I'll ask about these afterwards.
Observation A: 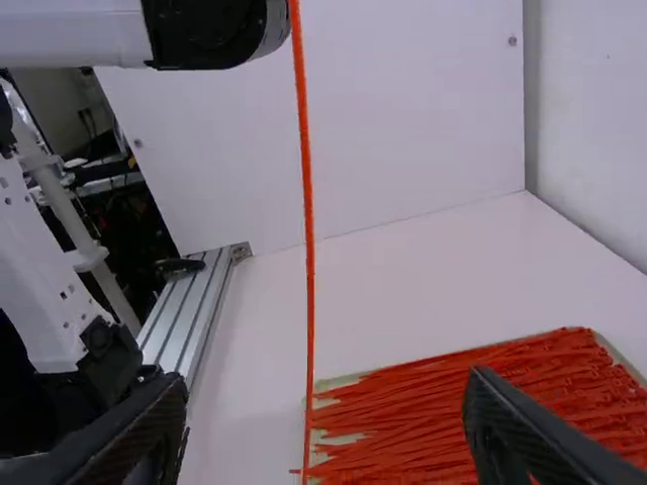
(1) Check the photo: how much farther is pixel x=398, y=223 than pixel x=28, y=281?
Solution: 54.0 centimetres
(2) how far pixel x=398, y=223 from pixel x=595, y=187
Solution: 36.1 centimetres
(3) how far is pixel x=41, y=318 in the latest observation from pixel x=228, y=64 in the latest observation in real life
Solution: 27.8 centimetres
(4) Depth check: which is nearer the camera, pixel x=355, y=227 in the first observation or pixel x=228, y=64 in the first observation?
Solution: pixel x=228, y=64 in the first observation
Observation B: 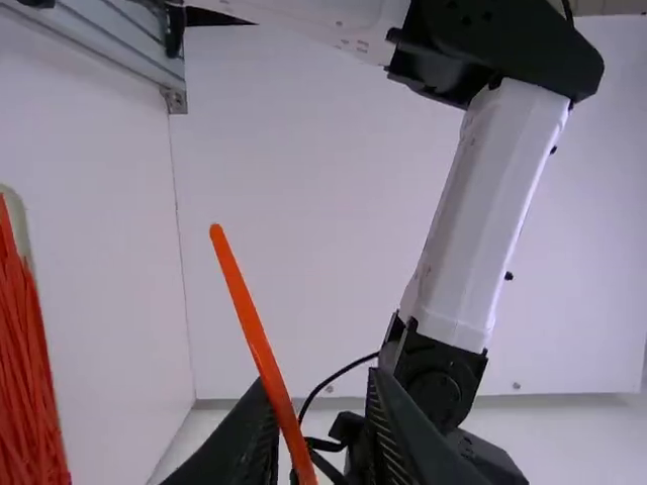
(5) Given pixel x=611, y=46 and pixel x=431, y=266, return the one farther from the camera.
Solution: pixel x=611, y=46
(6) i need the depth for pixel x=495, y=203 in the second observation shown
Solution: 26.1 centimetres
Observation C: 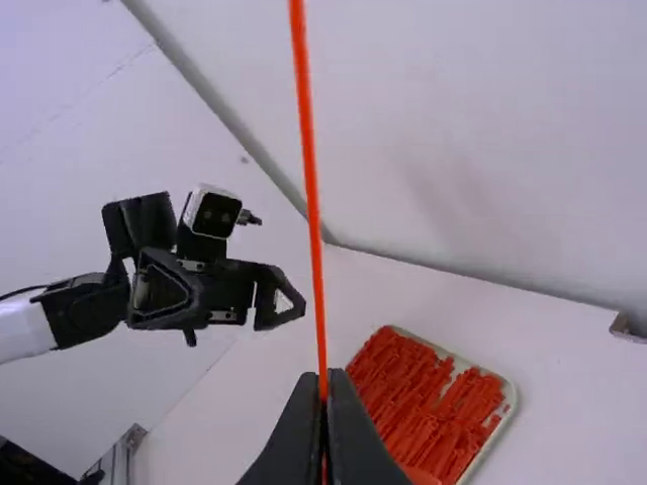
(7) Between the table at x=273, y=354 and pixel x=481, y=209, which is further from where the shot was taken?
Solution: the table at x=273, y=354
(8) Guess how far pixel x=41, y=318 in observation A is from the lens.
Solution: 33.5 centimetres
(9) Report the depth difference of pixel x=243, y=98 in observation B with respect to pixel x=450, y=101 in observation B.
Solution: 44.3 centimetres
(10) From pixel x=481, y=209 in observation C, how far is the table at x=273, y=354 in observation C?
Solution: 51.1 centimetres
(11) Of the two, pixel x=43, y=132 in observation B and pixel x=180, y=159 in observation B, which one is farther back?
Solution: pixel x=180, y=159 in observation B
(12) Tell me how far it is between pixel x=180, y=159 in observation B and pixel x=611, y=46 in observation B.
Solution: 85.8 centimetres
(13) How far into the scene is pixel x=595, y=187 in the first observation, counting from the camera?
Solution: 66.4 centimetres
